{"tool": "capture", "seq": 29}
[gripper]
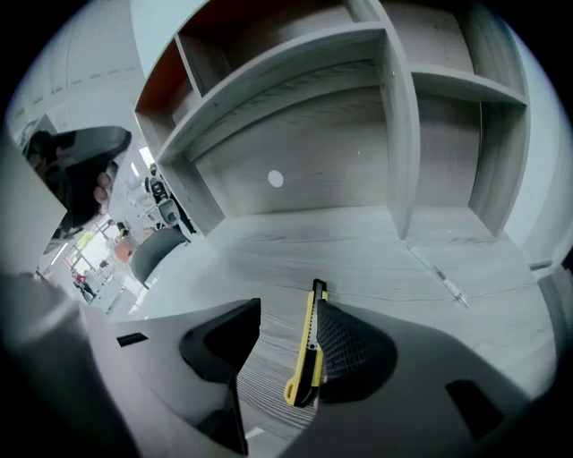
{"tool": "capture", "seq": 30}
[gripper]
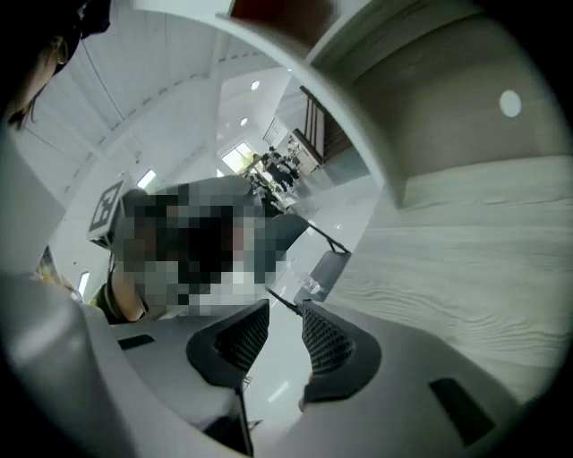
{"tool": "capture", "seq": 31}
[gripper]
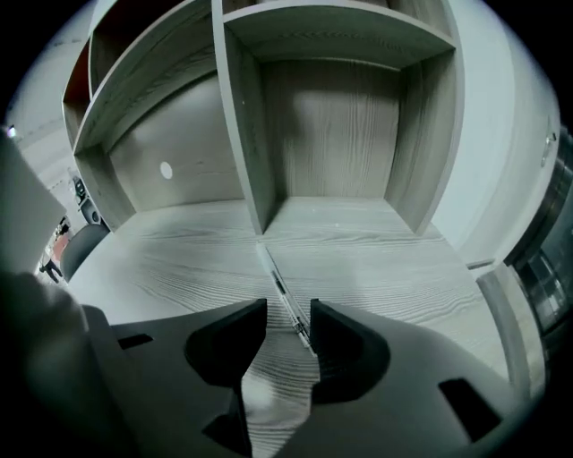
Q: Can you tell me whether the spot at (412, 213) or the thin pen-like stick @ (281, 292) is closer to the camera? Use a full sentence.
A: Comparing the spot at (412, 213) and the thin pen-like stick @ (281, 292), the smaller distance from the camera belongs to the thin pen-like stick @ (281, 292).
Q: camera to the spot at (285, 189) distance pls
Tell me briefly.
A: The spot at (285, 189) sits 28.1 centimetres from the camera.
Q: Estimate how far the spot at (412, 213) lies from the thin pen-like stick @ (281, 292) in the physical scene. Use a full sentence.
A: The straight-line distance between the thin pen-like stick @ (281, 292) and the spot at (412, 213) is 23.0 centimetres.
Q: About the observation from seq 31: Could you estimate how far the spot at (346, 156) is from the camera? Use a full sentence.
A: In camera coordinates, the spot at (346, 156) has a depth of 22.2 centimetres.
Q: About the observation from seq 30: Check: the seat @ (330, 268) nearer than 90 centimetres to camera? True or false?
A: True.
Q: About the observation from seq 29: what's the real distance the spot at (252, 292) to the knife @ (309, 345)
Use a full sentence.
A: Taking depth into account, the spot at (252, 292) and the knife @ (309, 345) are 13.9 centimetres apart.
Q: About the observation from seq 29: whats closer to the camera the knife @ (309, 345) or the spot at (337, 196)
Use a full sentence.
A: Between the knife @ (309, 345) and the spot at (337, 196), the lens is nearest to the knife @ (309, 345).
